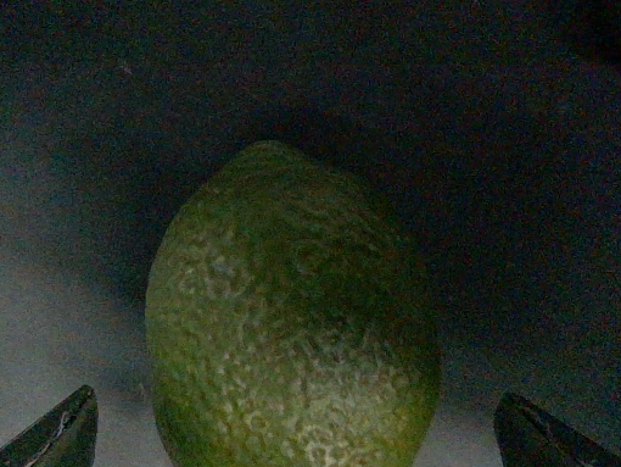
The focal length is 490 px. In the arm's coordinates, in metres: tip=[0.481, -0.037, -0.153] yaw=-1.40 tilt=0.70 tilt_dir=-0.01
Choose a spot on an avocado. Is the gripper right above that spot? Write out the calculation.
Avocado: at (292, 352)
Going straight down, the gripper lands at: (294, 407)
Gap right in the picture ~ -0.006 m
Gap up in the picture ~ 0.010 m
Picture right, in the arm's axes = (cos(yaw), sin(yaw)) = (cos(-1.40), sin(-1.40)) = (0.170, -0.985)
Picture up, in the arm's axes = (-sin(yaw), cos(yaw)) = (0.985, 0.170)
Move = gap right * picture right + gap up * picture up = -0.006 * (0.170, -0.985) + 0.010 * (0.985, 0.170) = (0.009, 0.008) m
Target = tip + move = (0.481, -0.037) + (0.009, 0.008) = (0.490, -0.029) m
Length of the move = sqrt(0.009**2 + 0.008**2) = 0.012 m
Lined up (within 0.02 m)? 0.012 < 0.02, so yes
